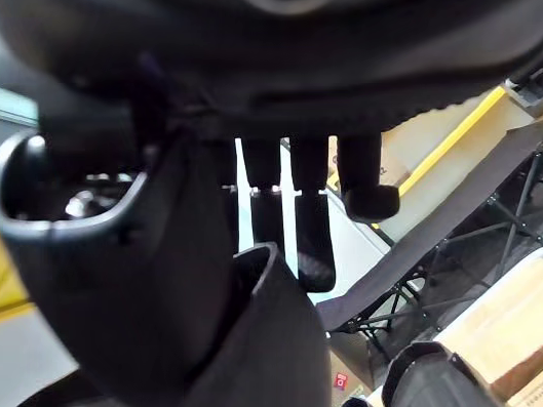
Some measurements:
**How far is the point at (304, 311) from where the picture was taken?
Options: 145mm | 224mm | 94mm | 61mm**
94mm

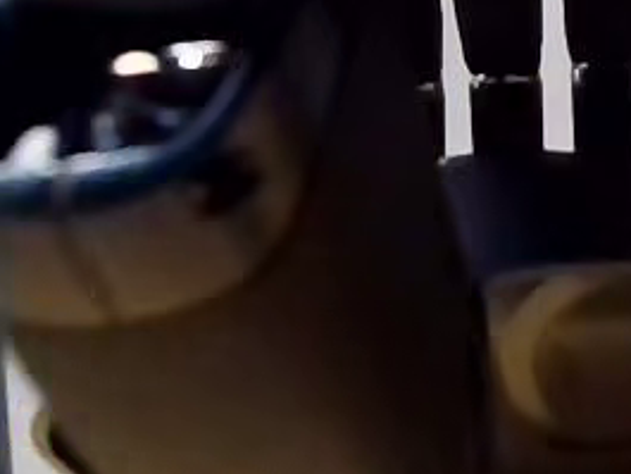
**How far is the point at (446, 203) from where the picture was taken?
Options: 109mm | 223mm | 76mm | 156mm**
76mm

